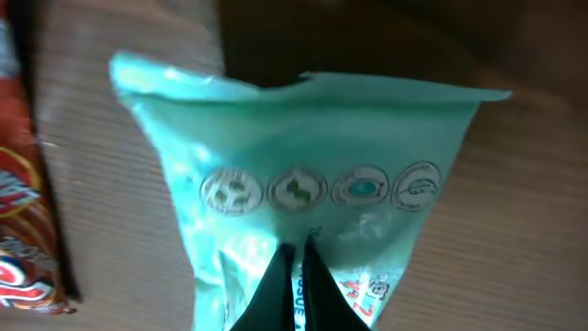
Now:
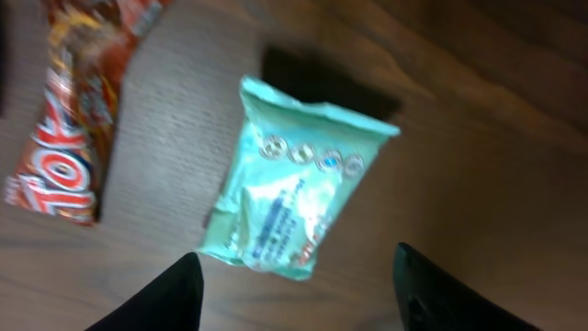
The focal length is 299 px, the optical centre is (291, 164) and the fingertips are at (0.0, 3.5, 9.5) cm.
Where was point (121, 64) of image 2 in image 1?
[21, 123]
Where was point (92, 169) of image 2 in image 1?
[20, 262]
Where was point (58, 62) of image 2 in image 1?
out of view
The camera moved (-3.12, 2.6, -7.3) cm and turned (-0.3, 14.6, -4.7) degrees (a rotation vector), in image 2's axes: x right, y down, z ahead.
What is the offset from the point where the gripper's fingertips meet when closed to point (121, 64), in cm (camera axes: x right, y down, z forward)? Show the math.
Match in image 1: (21, 123)
Lens distortion: small
Corrected for the turn = (21, 123) rotated by (0.3, -14.6, 4.7) degrees = (-157, 73)
Shift in x = -157 − 121 = -278 px
Pixels from centre = -157 − 291 = -448 px
Depth = (focal length × move right − pixels from centre × move ahead) ÷ shift = (299 × (-3.12) − (-448) × (-7.3)) ÷ (-278) = (-932.88 − 3270.4) ÷ (-278) = -4203.28 ÷ (-278) = 15.1 cm
Right of the camera = (x − centre x) × depth ÷ focal length = (121 − 291) × 15.1 ÷ 299 = -8.6 cm
Down from the camera = (y − centre y) × depth ÷ focal length = (64 − 164) × 15.1 ÷ 299 = -5.1 cm
Offset = (right, down, depth) − fingertips = (-8.6, -5.1, 15.1) − (0.0, 3.5, 9.5) = (-8.6, -8.6, 5.6) cm
Between the fingers? no
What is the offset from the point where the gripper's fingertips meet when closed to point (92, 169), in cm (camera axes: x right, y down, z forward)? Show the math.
Match in image 1: (20, 262)
Lens distortion: small
Corrected for the turn = (20, 262) rotated by (0.3, -14.6, 4.7) degrees = (-176, 261)
Shift in x = -176 − 92 = -268 px
Pixels from centre = -176 − 291 = -467 px
Depth = (focal length × move right − pixels from centre × move ahead) ÷ shift = (299 × (-3.12) − (-467) × (-7.3)) ÷ (-268) = (-932.88 − 3409.1) ÷ (-268) = -4341.98 ÷ (-268) = 16.2 cm
Right of the camera = (x − centre x) × depth ÷ focal length = (92 − 291) × 16.2 ÷ 299 = -10.8 cm
Down from the camera = (y − centre y) × depth ÷ focal length = (169 − 164) × 16.2 ÷ 299 = 0.3 cm
Offset = (right, down, depth) − fingertips = (-10.8, 0.3, 16.2) − (0.0, 3.5, 9.5) = (-10.8, -3.2, 6.7) cm
Between the fingers? no
